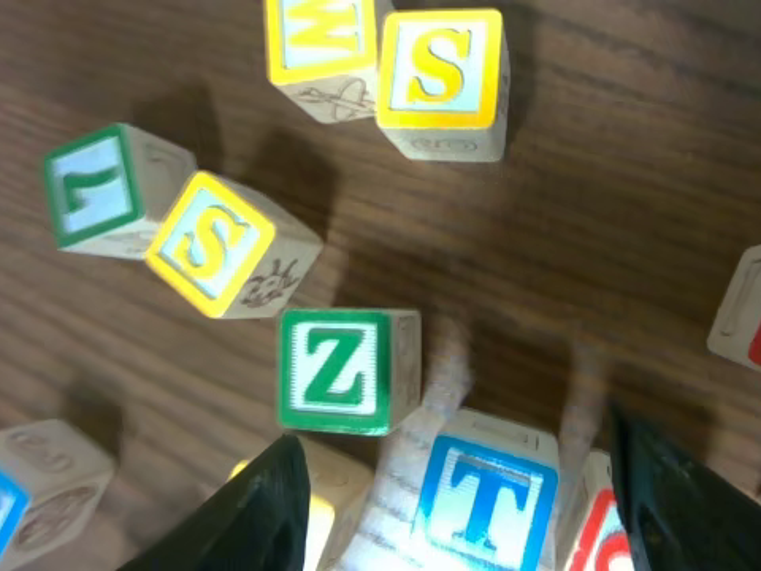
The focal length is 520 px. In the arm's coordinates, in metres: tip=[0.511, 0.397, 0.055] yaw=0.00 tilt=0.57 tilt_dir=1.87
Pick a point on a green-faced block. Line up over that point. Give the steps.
Green-faced block: pixel (349, 349)
Where the gripper would land: (465, 445)
Gap right in the image ≈ -0.029 m
Gap up in the image ≈ 0.021 m
Image right, in the arm's axes = (cos(yaw), sin(yaw)) = (cos(0.00), sin(0.00)) = (1.000, 0.000)
Image up, in the arm's axes = (-sin(yaw), cos(yaw)) = (0.000, 1.000)
Move = gap right × image right + gap up × image up = -0.029 × (1.000, 0.000) + 0.021 × (0.000, 1.000) = (-0.029, 0.021) m
Goal = tip + move = (0.511, 0.397) + (-0.029, 0.021) = (0.482, 0.418) m
Length of the move = √((-0.029)² + 0.021²) = 0.036 m
Already lined up (within 0.02 m)? 0.036 ≥ 0.02, so no
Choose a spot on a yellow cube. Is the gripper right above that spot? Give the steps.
Yellow cube: pixel (233, 251)
Where the gripper would land: (465, 445)
Gap right in the image ≈ -0.061 m
Gap up in the image ≈ 0.046 m
Image right, in the arm's axes = (cos(yaw), sin(yaw)) = (cos(0.00), sin(0.00)) = (1.000, 0.000)
Image up, in the arm's axes = (-sin(yaw), cos(yaw)) = (0.000, 1.000)
Move = gap right × image right + gap up × image up = -0.061 × (1.000, 0.000) + 0.046 × (0.000, 1.000) = (-0.061, 0.046) m
Goal = tip + move = (0.511, 0.397) + (-0.061, 0.046) = (0.450, 0.443) m
Length of the move = √((-0.061)² + 0.046²) = 0.076 m
Lined up (within 0.02 m)? 0.076 ≥ 0.02, so no
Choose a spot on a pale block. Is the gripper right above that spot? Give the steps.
Pale block: pixel (118, 173)
Where the gripper would land: (465, 445)
Gap right in the image ≈ -0.098 m
Gap up in the image ≈ 0.069 m
Image right, in the arm's axes = (cos(yaw), sin(yaw)) = (cos(0.00), sin(0.00)) = (1.000, 0.000)
Image up, in the arm's axes = (-sin(yaw), cos(yaw)) = (0.000, 1.000)
Move = gap right × image right + gap up × image up = -0.098 × (1.000, 0.000) + 0.069 × (0.000, 1.000) = (-0.098, 0.069) m
Goal = tip + move = (0.511, 0.397) + (-0.098, 0.069) = (0.413, 0.466) m
Length of the move = √((-0.098)² + 0.069²) = 0.120 m
Lined up (within 0.02 m)? 0.120 ≥ 0.02, so no
